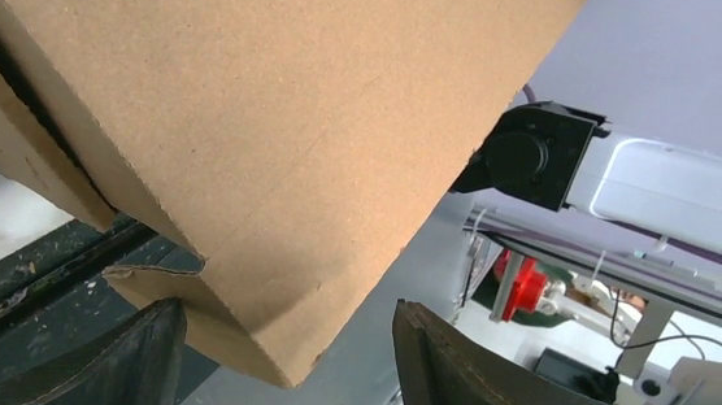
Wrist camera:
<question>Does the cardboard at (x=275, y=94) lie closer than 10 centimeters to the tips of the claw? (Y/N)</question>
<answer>Y</answer>
